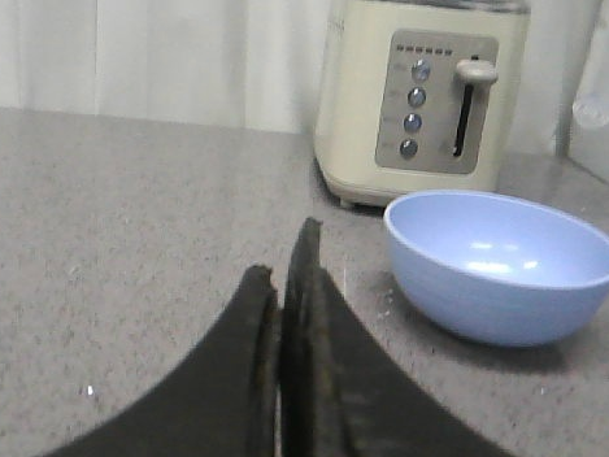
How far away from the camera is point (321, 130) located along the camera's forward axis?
0.61 meters

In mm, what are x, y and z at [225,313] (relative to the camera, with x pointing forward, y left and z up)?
(94, 12, -12)

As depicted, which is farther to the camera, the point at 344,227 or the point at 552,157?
the point at 552,157

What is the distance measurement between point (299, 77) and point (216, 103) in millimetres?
105

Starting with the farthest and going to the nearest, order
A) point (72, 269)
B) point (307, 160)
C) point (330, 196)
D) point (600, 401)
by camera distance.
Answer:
point (307, 160) → point (330, 196) → point (72, 269) → point (600, 401)

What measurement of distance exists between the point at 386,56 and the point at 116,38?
378 mm

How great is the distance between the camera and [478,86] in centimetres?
49.4

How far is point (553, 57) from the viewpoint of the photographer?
2.461 feet

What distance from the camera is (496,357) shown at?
0.37 m

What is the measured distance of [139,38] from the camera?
72.4 cm

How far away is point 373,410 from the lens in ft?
0.23

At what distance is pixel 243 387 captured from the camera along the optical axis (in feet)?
0.24

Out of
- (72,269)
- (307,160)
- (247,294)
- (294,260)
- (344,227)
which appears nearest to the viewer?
(247,294)

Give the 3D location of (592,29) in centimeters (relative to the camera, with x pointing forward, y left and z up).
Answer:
(74.2, -33.6, 23.3)

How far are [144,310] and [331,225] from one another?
193mm

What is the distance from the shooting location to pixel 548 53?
2.451 ft

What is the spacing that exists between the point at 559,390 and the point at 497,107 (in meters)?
0.24

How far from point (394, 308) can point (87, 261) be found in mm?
199

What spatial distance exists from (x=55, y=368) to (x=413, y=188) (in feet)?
1.02

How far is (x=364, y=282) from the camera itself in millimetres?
433

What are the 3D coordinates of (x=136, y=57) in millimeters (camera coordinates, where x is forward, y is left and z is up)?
(733, 196, 199)

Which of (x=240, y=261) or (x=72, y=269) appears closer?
(x=72, y=269)

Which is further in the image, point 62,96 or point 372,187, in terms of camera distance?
point 62,96
